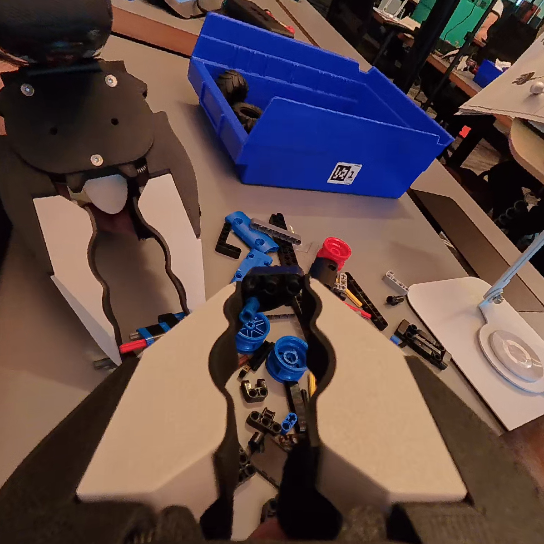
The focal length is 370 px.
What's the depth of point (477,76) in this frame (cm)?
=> 215.5
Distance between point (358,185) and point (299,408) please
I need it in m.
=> 0.355
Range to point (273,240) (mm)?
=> 378
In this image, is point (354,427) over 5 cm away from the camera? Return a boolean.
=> true
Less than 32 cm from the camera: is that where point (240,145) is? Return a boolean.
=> false
